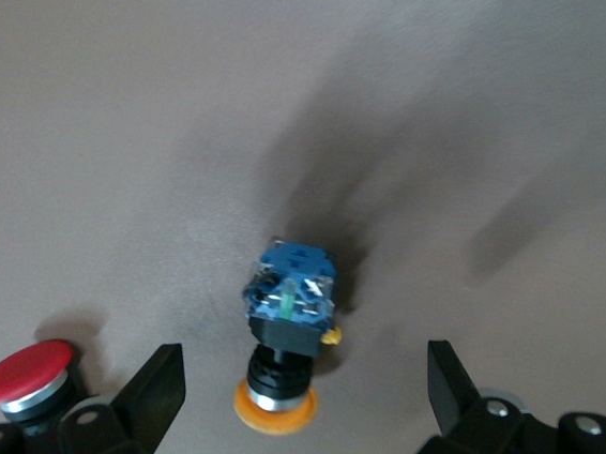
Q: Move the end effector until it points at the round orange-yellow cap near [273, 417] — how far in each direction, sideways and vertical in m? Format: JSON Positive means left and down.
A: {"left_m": 0.015, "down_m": 0.036}
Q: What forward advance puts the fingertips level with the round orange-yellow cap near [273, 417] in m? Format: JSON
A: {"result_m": 0.011}
